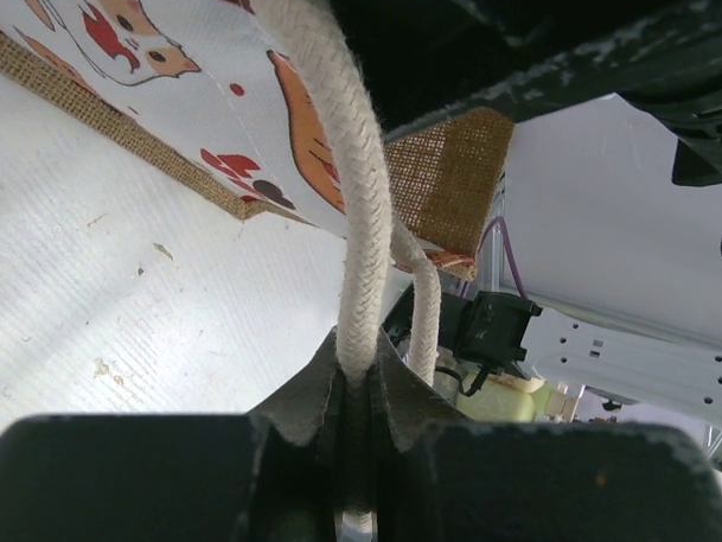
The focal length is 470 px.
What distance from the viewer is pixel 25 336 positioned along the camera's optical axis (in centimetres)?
20.2

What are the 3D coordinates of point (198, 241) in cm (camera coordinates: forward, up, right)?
(26.8, 1.7, -9.4)

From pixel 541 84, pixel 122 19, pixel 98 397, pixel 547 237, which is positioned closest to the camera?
pixel 541 84

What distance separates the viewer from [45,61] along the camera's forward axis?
0.172m

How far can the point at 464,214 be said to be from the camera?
8.65 inches

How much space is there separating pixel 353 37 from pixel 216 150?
8.8 cm

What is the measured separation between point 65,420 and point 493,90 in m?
0.068

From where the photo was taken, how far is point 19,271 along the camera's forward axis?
0.193 m

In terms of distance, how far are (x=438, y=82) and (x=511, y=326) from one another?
1.349 ft

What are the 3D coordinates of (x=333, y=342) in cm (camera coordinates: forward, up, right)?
(12.4, -1.9, -0.7)

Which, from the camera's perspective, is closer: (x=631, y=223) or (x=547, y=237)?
(x=631, y=223)

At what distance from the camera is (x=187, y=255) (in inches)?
10.38

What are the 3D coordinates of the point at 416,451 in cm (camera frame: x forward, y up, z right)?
(3.4, -1.3, 0.4)

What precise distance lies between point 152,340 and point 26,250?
8.4 centimetres

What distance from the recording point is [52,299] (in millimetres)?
207

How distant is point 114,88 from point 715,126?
183 millimetres

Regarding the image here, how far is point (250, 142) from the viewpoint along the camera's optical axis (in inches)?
5.57

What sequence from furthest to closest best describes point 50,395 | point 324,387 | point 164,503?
point 50,395 → point 324,387 → point 164,503

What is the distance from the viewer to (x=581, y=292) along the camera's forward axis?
0.824 meters

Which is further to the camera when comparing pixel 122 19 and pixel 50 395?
pixel 50 395

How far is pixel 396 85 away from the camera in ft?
0.320

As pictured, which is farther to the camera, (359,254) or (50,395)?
(50,395)

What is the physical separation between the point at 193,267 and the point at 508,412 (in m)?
0.561
